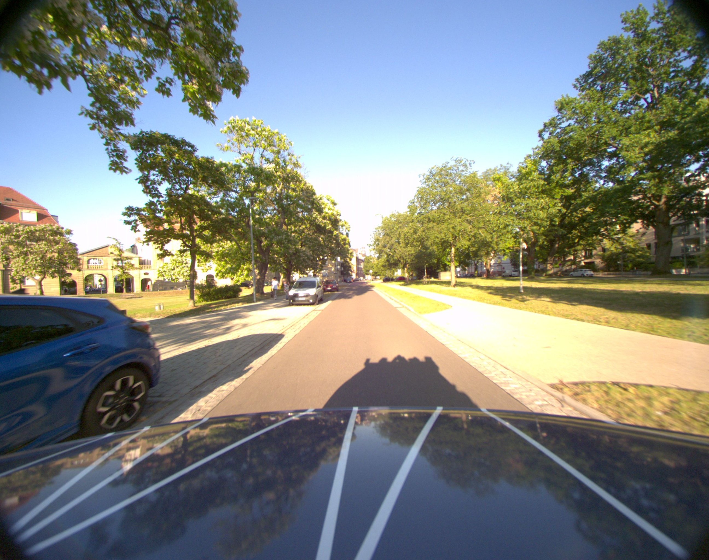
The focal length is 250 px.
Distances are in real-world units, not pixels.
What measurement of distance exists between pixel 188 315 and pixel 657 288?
955 inches

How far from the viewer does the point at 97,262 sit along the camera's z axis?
5809 centimetres

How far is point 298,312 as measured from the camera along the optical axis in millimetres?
12974

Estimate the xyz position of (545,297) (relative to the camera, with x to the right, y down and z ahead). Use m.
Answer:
(9.10, 0.69, 11.94)

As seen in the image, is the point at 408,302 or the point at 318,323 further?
the point at 408,302

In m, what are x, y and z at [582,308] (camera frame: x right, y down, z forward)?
(7.81, 0.90, 8.59)

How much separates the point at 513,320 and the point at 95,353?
378 inches

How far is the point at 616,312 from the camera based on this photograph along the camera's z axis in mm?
7662

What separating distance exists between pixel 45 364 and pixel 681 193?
4333 centimetres

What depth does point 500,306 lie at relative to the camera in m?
11.2

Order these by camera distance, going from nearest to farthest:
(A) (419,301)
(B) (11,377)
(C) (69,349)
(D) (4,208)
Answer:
(B) (11,377), (C) (69,349), (A) (419,301), (D) (4,208)

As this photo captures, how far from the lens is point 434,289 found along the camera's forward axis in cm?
2281

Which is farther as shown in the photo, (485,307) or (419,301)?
(419,301)

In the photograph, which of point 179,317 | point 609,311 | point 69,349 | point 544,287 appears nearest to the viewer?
point 69,349

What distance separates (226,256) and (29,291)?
55.7 metres

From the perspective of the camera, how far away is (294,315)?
12084 millimetres

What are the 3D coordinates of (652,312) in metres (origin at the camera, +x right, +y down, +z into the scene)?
(8.81, 0.89, 7.39)

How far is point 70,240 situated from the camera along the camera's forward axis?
128 ft

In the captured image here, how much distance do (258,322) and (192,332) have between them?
2.26 m

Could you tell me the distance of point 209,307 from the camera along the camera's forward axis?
14.0 meters

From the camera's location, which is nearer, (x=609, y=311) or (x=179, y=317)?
(x=609, y=311)

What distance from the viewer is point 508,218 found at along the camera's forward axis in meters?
12.6

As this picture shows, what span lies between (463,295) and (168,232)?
1692 centimetres
